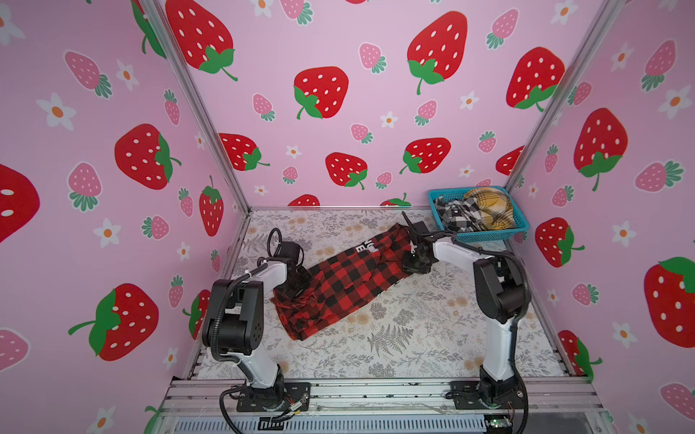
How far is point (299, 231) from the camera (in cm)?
115.2
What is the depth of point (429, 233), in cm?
84.1
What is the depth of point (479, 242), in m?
1.10
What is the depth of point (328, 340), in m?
0.86
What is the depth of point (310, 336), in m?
0.86
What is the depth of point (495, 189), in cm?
115.3
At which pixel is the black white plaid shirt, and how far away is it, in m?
(463, 215), 1.079 m
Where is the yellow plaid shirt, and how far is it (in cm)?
(496, 209), 109.0 cm
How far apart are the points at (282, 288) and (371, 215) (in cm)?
52.6
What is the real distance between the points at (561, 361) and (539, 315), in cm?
15.4
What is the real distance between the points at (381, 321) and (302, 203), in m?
0.67
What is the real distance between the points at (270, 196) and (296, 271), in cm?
57.5
